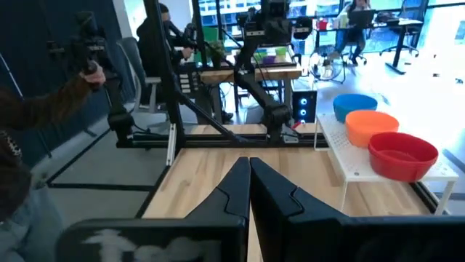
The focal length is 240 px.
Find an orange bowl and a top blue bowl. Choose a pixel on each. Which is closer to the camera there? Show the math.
Orange bowl: pixel (368, 123), depth ≈ 61.6 cm
Top blue bowl: pixel (349, 102), depth ≈ 73.7 cm
Depths: 61.6 < 73.7
Answer: orange bowl
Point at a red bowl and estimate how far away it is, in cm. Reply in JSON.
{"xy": [407, 166], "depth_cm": 44.5}
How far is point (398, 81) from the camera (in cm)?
372.4
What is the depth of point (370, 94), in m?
3.324
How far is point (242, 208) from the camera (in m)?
0.063
